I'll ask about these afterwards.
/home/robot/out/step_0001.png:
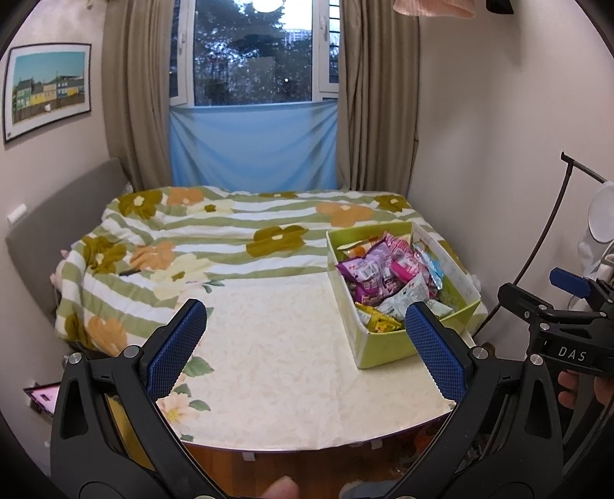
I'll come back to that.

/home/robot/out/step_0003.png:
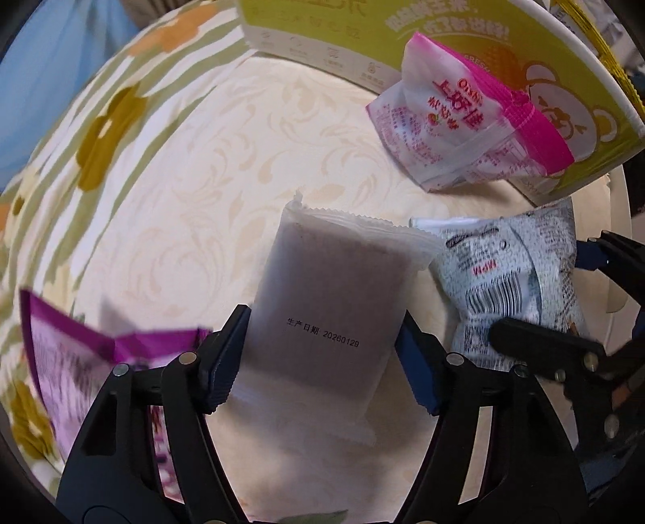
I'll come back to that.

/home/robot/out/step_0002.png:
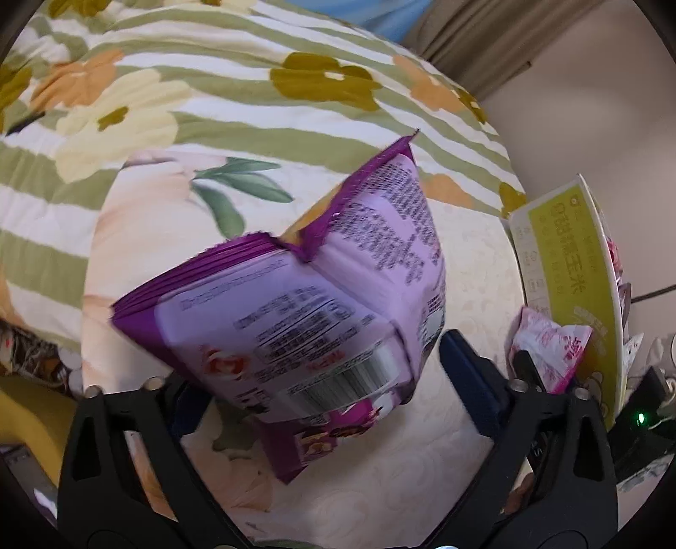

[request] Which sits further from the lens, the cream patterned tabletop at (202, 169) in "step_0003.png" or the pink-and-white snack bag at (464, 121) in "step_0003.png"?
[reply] The cream patterned tabletop.
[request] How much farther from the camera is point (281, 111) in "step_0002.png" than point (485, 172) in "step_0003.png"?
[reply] 307 mm.
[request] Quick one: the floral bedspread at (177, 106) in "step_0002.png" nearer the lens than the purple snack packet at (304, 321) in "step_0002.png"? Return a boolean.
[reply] False
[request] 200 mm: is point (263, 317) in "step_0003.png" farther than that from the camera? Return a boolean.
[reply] False
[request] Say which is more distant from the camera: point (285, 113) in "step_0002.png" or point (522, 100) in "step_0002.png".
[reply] Point (522, 100) in "step_0002.png".
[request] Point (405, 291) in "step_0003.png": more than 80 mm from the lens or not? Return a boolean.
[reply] True
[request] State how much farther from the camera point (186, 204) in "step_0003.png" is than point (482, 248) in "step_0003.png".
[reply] About 51 mm.
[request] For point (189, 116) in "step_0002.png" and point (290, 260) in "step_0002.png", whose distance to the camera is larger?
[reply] Point (189, 116) in "step_0002.png".
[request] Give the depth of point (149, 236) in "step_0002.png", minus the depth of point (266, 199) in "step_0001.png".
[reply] -1292 mm.
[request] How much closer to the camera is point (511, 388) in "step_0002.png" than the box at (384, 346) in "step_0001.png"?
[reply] 281 mm.
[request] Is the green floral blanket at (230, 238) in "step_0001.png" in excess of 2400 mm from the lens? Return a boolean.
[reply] False
